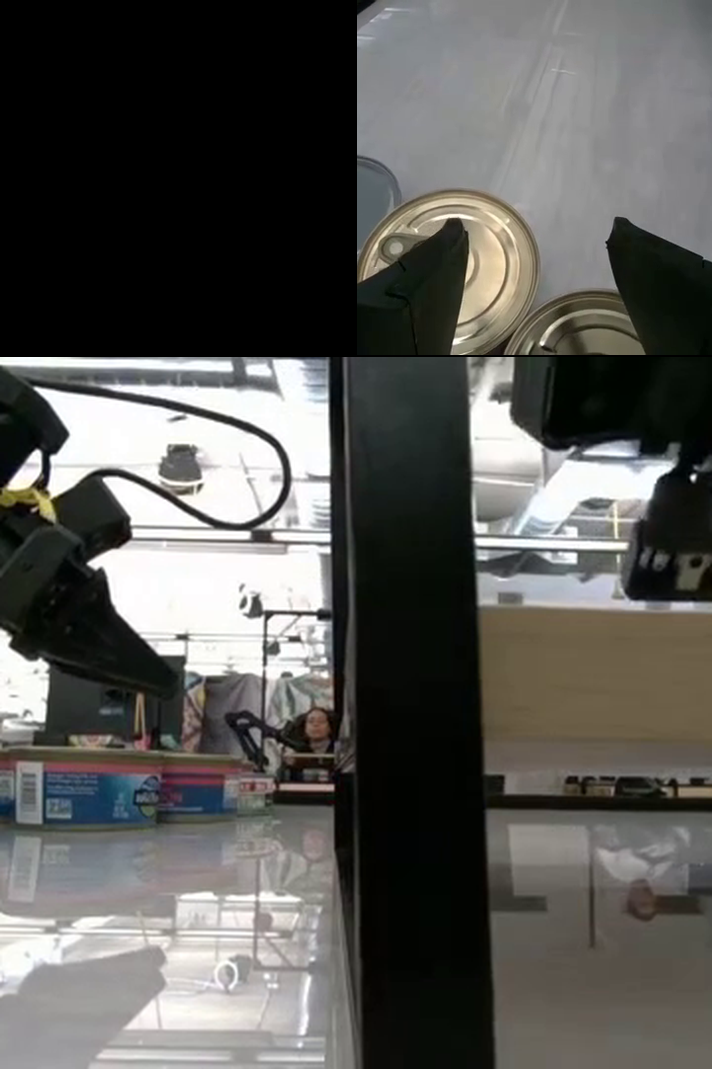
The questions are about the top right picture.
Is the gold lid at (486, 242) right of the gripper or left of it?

left

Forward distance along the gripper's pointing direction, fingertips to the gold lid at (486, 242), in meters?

0.04m

